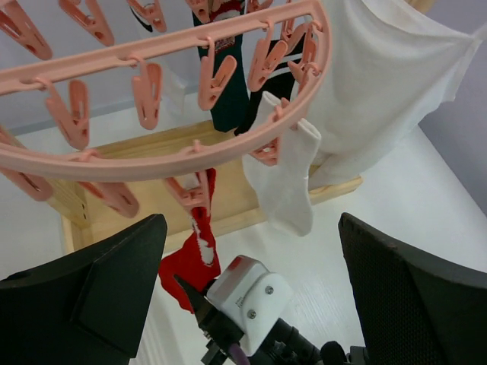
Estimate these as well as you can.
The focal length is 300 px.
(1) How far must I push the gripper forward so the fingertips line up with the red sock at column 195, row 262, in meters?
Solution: 0.054 meters or so.
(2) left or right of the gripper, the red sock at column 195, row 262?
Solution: Left, judging by the image.
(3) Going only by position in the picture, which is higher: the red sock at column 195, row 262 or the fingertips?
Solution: In the picture, the fingertips appear higher than the red sock at column 195, row 262.
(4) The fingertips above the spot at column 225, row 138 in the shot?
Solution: No.
